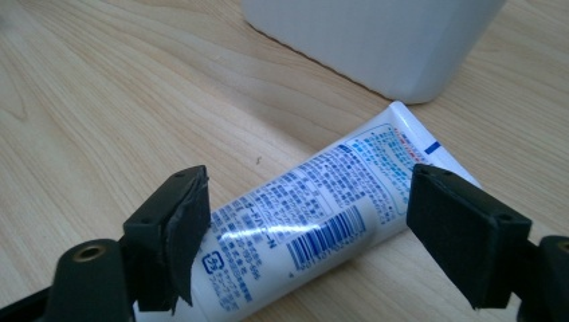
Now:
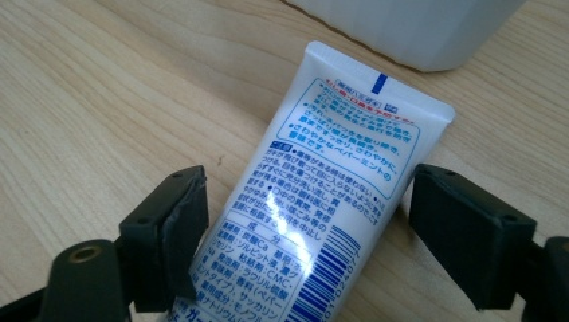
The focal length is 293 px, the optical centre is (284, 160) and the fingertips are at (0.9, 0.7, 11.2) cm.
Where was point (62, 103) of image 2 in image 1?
[144, 120]
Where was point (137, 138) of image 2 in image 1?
[197, 144]
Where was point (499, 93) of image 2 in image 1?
[461, 120]
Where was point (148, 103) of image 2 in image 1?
[206, 121]
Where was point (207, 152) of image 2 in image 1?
[248, 155]
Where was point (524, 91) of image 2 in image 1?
[479, 119]
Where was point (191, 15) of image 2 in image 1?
[237, 63]
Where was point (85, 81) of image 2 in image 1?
[161, 105]
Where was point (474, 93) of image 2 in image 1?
[443, 119]
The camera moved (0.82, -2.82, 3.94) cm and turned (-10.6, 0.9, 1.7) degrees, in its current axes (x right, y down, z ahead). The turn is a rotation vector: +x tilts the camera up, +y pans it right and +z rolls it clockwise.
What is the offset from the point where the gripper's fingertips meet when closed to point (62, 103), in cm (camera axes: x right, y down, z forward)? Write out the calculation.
Match in image 1: (144, 120)
Lens distortion: small
Without the rotation = (144, 120) rotated by (10.6, -0.9, -1.7) degrees = (130, 67)
Disparity in x = 130 - 62 = 68 px
Pixels from centre = 130 - 284 = -154 px
Depth = (focal length × move right - pixels from centre × move ahead) / disparity = (293 × 0.82 - (-154) × 3.94) / 68 = (240.26 - (-606.76)) / 68 = 847.02 / 68 = 12.5 cm
Right of the camera = (x - centre x) × depth / focal length = (62 - 284) × 12.5 / 293 = -9.5 cm
Down from the camera = (y - centre y) × depth / focal length = (103 - 160) × 12.5 / 293 = -2.4 cm
From the fingertips = (right, down, depth) - fingertips = (-9.5, -2.4, 12.5) - (0.9, 0.7, 11.2) = (-10.4, -3.1, 1.3) cm
Between the fingers? no
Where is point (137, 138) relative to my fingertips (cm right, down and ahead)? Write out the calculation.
Match in image 1: (197, 144)
Lens distortion: small
Without the rotation = (197, 144) rotated by (10.6, -0.9, -1.7) degrees = (188, 91)
Disparity in x = 188 - 137 = 51 px
Pixels from centre = 188 - 284 = -96 px
Depth = (focal length × move right - pixels from centre × move ahead) / disparity = (293 × 0.82 - (-96) × 3.94) / 51 = (240.26 - (-378.24)) / 51 = 618.5 / 51 = 12.1 cm
Right of the camera = (x - centre x) × depth / focal length = (137 - 284) × 12.1 / 293 = -6.1 cm
Down from the camera = (y - centre y) × depth / focal length = (138 - 160) × 12.1 / 293 = -0.9 cm
From the fingertips = (right, down, depth) - fingertips = (-6.1, -0.9, 12.1) - (0.9, 0.7, 11.2) = (-7.0, -1.6, 0.9) cm
Between the fingers? no
